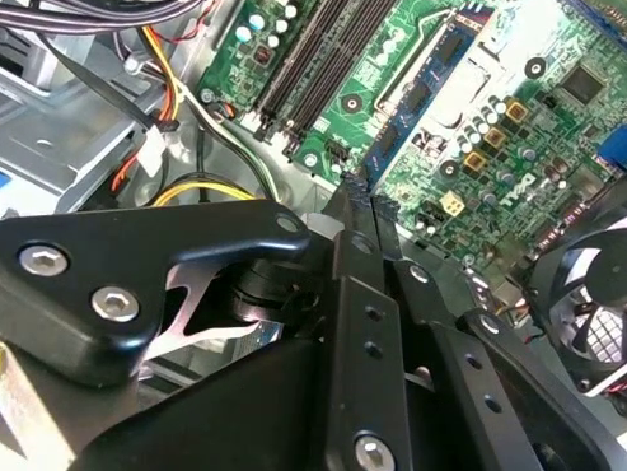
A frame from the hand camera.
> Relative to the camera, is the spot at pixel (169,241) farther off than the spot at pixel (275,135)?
no
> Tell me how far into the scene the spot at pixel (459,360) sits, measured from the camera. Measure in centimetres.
8.9 centimetres
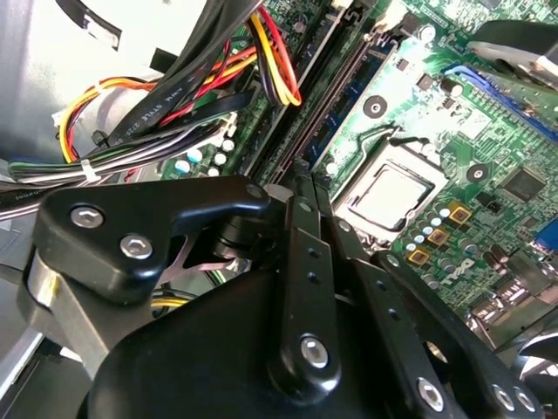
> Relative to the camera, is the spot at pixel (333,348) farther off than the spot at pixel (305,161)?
no
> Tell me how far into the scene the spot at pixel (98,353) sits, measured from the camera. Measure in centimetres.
6.3 centimetres
